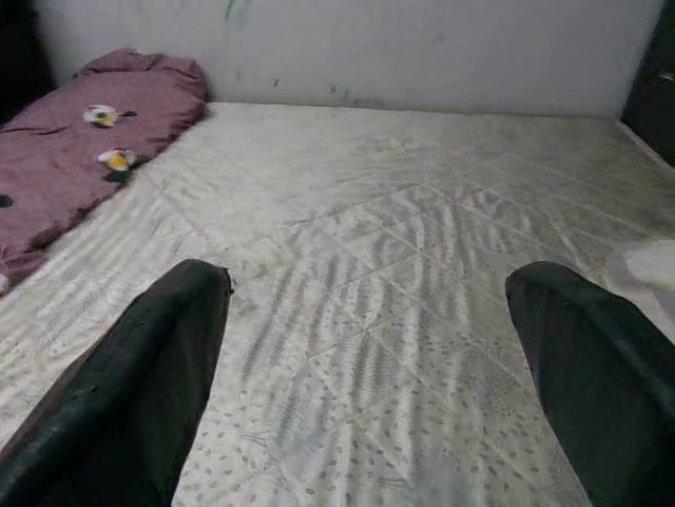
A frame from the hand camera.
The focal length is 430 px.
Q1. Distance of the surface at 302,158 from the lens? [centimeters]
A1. 104.1 cm from the camera.

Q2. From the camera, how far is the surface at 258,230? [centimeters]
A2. Its depth is about 79.6 cm.

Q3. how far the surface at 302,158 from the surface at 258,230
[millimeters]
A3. Somewhere around 313 mm.

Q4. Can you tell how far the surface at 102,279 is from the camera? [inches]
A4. Around 27.3 in.

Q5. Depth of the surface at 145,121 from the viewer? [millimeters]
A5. Close to 1167 mm.

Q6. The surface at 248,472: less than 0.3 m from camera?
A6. No.

